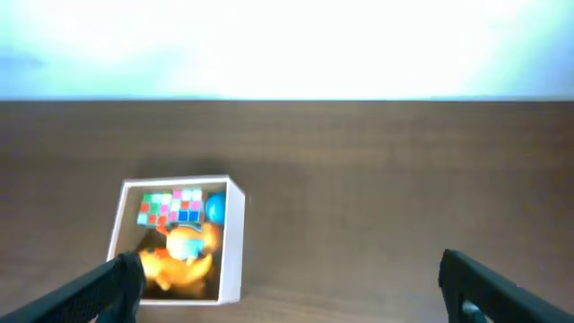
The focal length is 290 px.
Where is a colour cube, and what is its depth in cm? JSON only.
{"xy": [176, 206], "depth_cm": 51.5}
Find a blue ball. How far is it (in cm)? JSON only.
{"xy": [216, 201], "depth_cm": 50.6}
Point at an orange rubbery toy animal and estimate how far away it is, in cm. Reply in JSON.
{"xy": [168, 270], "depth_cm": 46.1}
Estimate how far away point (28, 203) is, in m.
0.63
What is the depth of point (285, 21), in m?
0.46
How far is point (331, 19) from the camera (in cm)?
45.0
